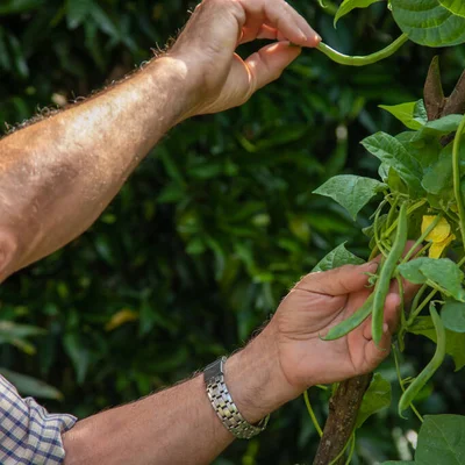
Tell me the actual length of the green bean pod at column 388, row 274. 0.4ft
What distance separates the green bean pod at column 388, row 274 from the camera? 4.6ft
